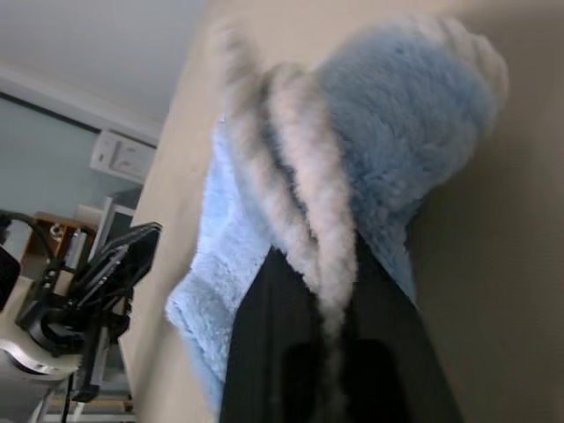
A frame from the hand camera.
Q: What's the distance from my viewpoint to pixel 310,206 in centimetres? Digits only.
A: 6
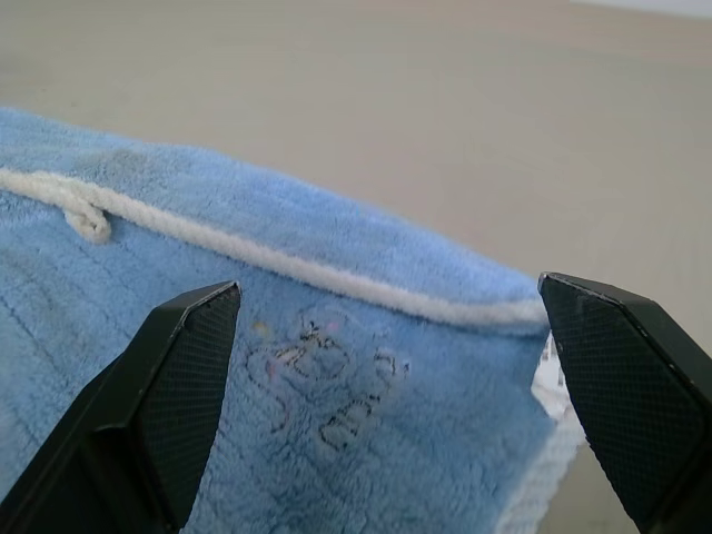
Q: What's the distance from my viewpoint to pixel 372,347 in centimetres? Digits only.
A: 14
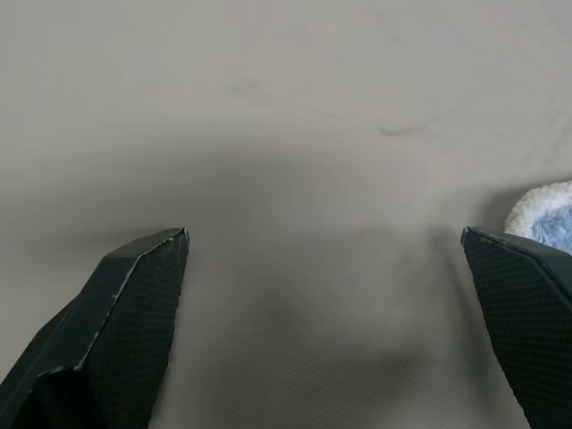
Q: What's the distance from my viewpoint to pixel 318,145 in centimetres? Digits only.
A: 13
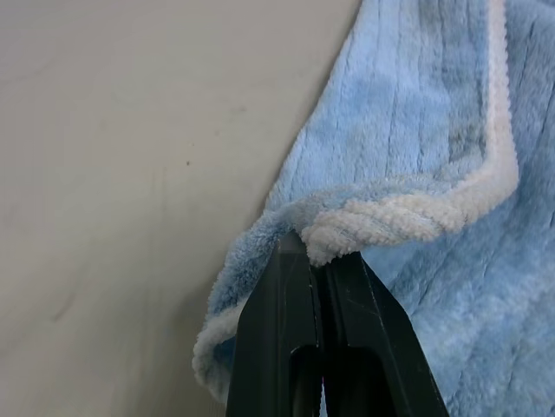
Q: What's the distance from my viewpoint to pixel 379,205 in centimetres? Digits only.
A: 8
